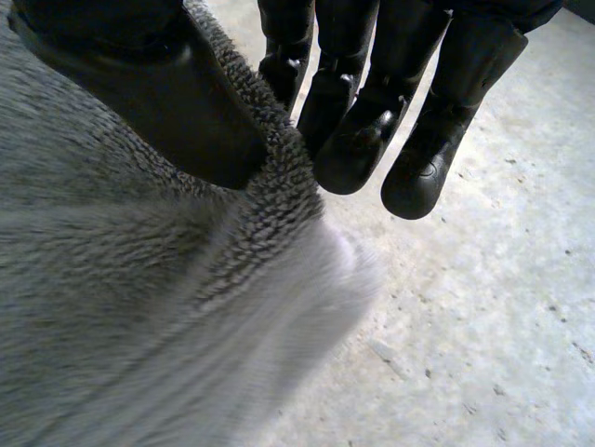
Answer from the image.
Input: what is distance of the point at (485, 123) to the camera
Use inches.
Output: 32.3
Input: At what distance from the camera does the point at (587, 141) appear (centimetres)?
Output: 82.8
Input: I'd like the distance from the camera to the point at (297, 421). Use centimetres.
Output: 47.9
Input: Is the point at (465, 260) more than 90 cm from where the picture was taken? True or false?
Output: False
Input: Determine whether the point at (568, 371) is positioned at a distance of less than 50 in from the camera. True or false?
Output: True
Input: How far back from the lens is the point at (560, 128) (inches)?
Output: 33.2
